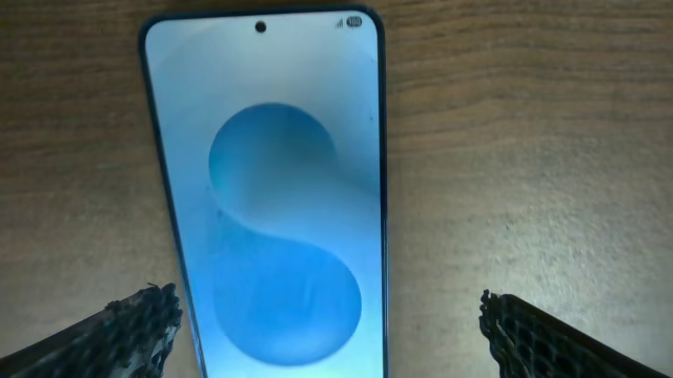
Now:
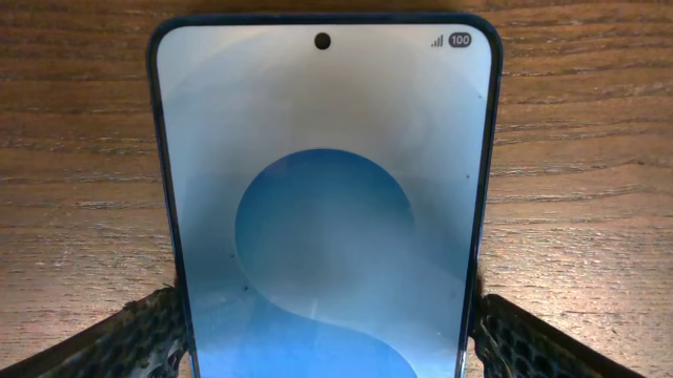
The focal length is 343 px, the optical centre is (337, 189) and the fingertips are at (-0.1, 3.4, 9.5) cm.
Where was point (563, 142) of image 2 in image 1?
[443, 86]
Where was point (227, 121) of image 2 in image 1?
[199, 90]
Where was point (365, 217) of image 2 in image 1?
[303, 151]
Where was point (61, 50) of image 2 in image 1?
[74, 52]
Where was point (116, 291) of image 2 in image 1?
[126, 236]
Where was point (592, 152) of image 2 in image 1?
[466, 92]
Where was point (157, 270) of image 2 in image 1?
[155, 216]
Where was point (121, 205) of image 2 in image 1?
[126, 167]
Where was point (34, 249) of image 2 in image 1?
[63, 206]
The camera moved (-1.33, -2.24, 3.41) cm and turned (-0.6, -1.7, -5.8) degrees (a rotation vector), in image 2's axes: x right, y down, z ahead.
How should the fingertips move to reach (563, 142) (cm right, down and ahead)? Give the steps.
In image 1: (443, 86)
Lens distortion: small
Corrected for the turn = (443, 86) rotated by (0.6, 1.7, 5.8) degrees = (465, 93)
Shift in x = 465 - 563 = -98 px
Pixels from centre = 465 - 337 = 128 px
Depth = (focal length * move right - pixels from centre * move ahead) / shift = (343 * (-1.33) - 128 * 3.41) / (-98) = (-456.19 - 436.48) / (-98) = -892.67 / (-98) = 9.1 cm
Right of the camera = (x - centre x) * depth / focal length = (563 - 337) * 9.1 / 343 = 6.0 cm
Down from the camera = (y - centre y) * depth / focal length = (142 - 189) * 9.1 / 343 = -1.2 cm
From the fingertips = (right, down, depth) - fingertips = (6.0, -1.2, 9.1) - (-0.1, 3.4, 9.5) = (6.1, -4.6, -0.4) cm
Between the fingers? no
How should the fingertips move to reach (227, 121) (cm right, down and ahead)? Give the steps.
In image 1: (199, 90)
Lens distortion: small
Corrected for the turn = (199, 90) rotated by (0.6, 1.7, 5.8) degrees = (221, 74)
Shift in y = 74 - 121 = -47 px
Pixels from centre = 74 - 189 = -115 px
Depth = (focal length * move down - pixels from centre * move ahead) / shift = (343 * (-2.24) - (-115) * 3.41) / (-47) = (-768.32 - (-392.15)) / (-47) = -376.17 / (-47) = 8.0 cm
Right of the camera = (x - centre x) * depth / focal length = (227 - 337) * 8.0 / 343 = -2.6 cm
Down from the camera = (y - centre y) * depth / focal length = (121 - 189) * 8.0 / 343 = -1.6 cm
From the fingertips = (right, down, depth) - fingertips = (-2.6, -1.6, 8.0) - (-0.1, 3.4, 9.5) = (-2.5, -5.0, -1.5) cm
Between the fingers? no
